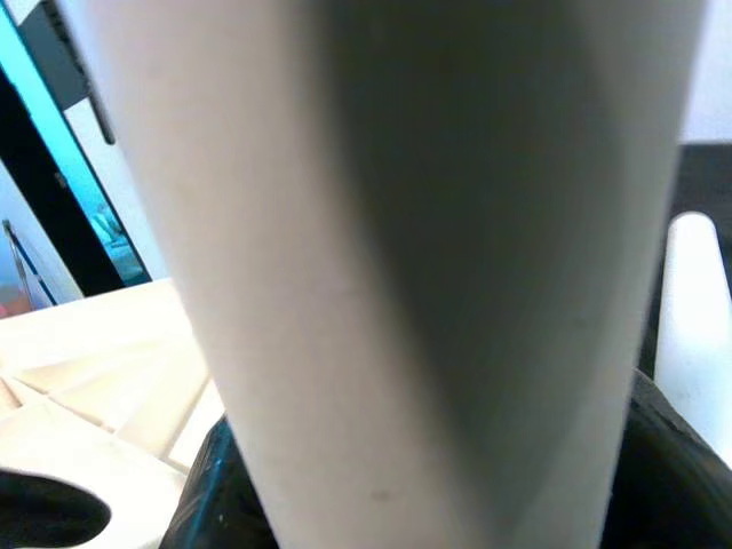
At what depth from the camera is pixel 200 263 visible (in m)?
0.05

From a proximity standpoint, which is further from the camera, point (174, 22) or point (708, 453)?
point (708, 453)

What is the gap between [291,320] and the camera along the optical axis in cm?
4.8

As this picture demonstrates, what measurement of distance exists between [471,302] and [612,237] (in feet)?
0.06

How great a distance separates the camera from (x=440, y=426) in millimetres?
52

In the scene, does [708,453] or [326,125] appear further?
[708,453]

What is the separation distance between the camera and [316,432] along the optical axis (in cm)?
5.3

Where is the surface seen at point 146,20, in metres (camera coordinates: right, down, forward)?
(-0.019, -0.022, 0.040)

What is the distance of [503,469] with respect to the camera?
0.06 m

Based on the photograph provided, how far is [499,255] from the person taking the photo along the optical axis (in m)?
0.05

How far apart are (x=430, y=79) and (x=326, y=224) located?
0.02 meters

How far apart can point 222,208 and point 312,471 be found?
0.03 metres

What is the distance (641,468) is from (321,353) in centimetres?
4.8

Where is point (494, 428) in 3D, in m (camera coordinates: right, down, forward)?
(0.015, 0.019, 0.054)

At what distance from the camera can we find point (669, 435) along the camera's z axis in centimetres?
6.3

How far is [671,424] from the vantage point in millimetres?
64

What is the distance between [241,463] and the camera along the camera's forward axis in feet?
0.21

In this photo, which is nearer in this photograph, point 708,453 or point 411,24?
point 411,24

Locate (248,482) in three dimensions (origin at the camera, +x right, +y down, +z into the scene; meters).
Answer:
(-0.016, 0.030, 0.064)
